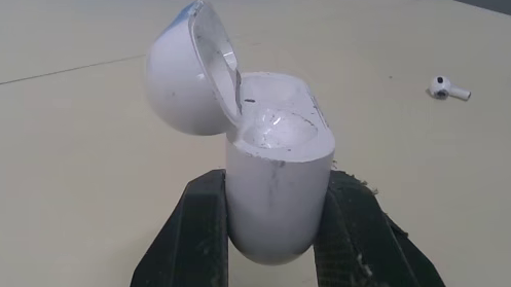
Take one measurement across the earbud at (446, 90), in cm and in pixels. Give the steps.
True span ≈ 3.1 cm
Edges: (431, 83), (466, 100)
Span in the image = √((466 − 431)² + (100 − 83)²) = 39 px
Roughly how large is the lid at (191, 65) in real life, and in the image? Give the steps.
True span ≈ 2.4 cm
Edges: (190, 4), (194, 134)
Span in the image = √((194 − 190)² + (134 − 4)²) = 130 px
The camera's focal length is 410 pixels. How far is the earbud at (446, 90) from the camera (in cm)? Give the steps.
Depth = focal length × true span ÷ span in the image = 410 × 3.1 ÷ 39 = 32.6 cm
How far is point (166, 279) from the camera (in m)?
0.062
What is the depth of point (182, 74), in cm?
6.7
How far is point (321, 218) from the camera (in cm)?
8.0
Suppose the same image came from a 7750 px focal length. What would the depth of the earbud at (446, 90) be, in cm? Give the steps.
Depth = focal length × true span ÷ span in the image = 7750 × 3.1 ÷ 39 = 616.0 cm
